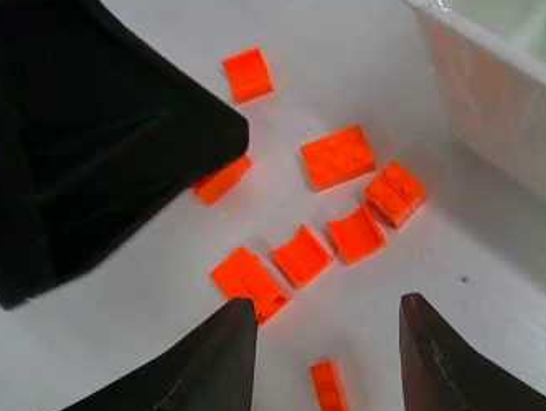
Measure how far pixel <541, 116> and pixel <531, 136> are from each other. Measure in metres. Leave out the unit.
0.018

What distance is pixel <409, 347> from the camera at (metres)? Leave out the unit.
0.116

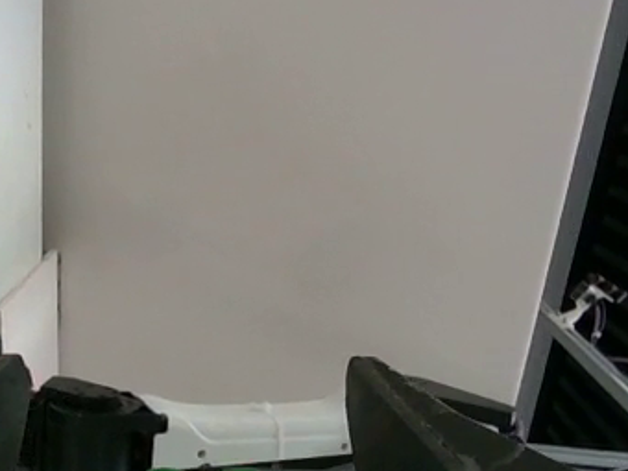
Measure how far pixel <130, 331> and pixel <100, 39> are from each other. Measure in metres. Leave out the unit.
0.313

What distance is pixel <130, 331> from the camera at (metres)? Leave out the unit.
0.791

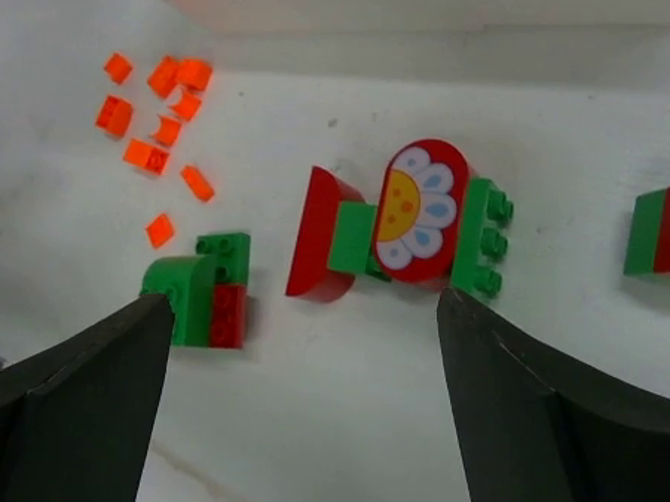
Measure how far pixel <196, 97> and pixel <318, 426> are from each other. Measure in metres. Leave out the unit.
0.214

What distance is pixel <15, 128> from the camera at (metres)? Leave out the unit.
0.453

